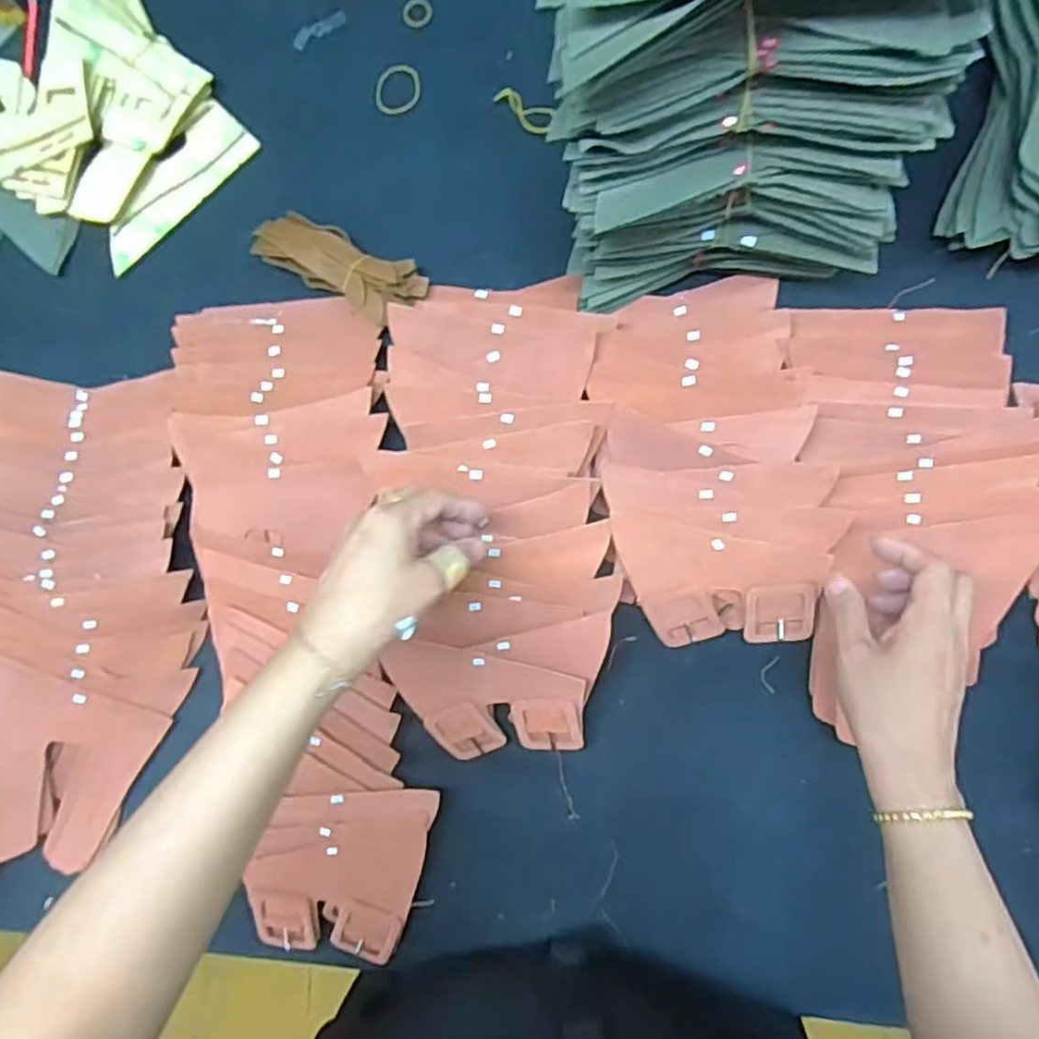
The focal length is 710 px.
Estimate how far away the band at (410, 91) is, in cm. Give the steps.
Opposite edges: (397, 64), (397, 116)
Physical span ≈ 4.4 cm
Apparent span = 116 − 64 = 52 px
Depth = focal length × physical span / apparent span = 710 × 4.4 / 52 = 60.1 cm
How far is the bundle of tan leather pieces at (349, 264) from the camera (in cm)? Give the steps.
Opposite edges: (267, 220), (411, 303)
Physical span ≈ 13.4 cm
Apparent span = √((411 − 267)² + (303 − 220)²) = 166 px
Depth = focal length × physical span / apparent span = 710 × 13.4 / 166 = 57.3 cm
